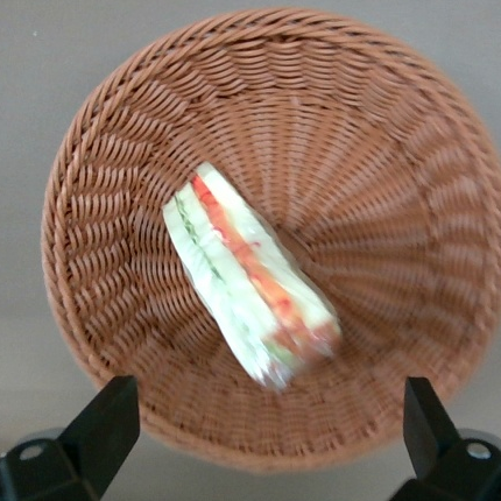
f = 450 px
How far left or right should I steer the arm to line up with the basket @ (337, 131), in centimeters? right 3.3
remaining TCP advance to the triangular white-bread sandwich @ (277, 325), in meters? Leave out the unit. 0.055
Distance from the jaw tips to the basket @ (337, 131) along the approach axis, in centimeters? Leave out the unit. 16.8
